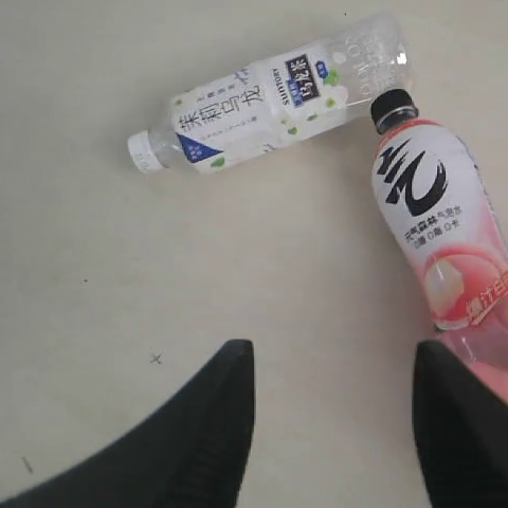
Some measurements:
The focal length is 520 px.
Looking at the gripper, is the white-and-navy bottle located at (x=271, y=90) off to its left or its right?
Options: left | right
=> left
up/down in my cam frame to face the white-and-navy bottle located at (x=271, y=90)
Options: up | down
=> up
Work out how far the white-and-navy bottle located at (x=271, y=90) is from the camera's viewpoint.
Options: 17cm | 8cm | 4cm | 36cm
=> 36cm
